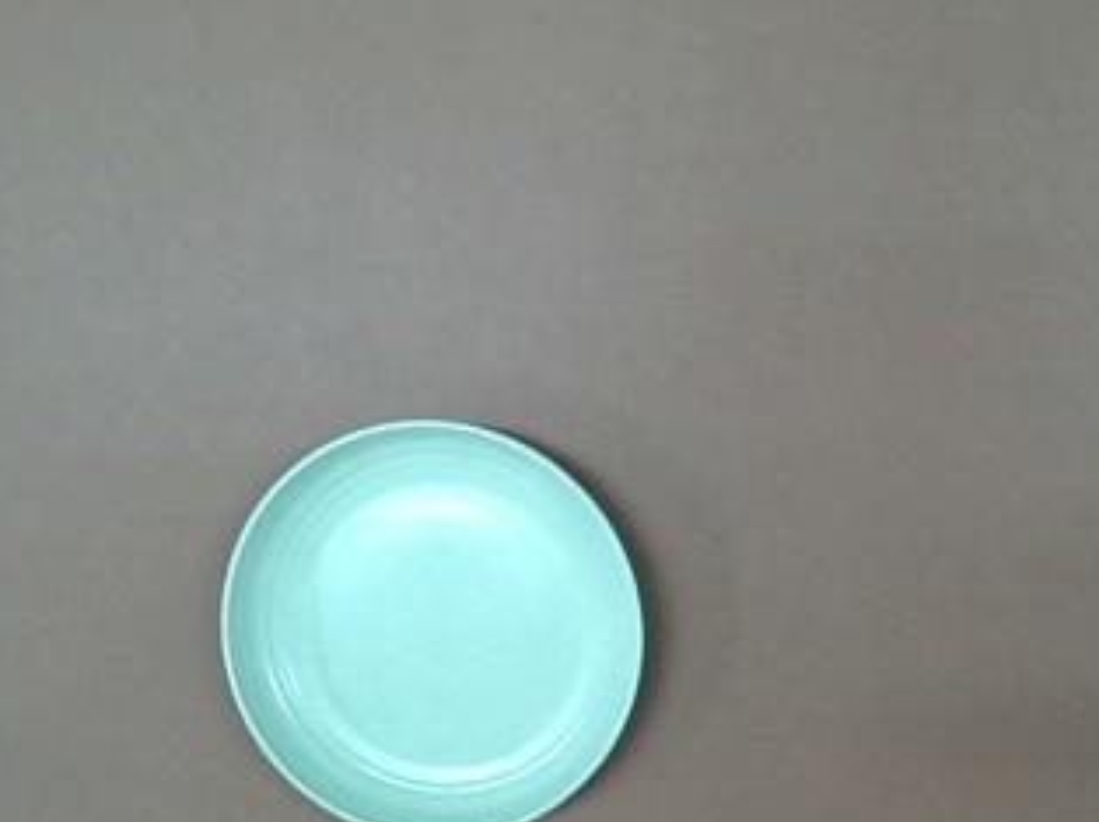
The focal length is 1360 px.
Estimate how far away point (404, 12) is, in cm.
62.4
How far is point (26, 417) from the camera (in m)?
0.66
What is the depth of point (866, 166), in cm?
62.1
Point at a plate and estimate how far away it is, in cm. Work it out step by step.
Pixel: (432, 631)
Opposite edges: (222, 631), (642, 631)
Span in pixels = 642 - 222 = 420 px
Real span ≈ 19.8 cm
Depth = focal length * real span / span in pixels = 1360 * 19.8 / 420 = 64.1 cm
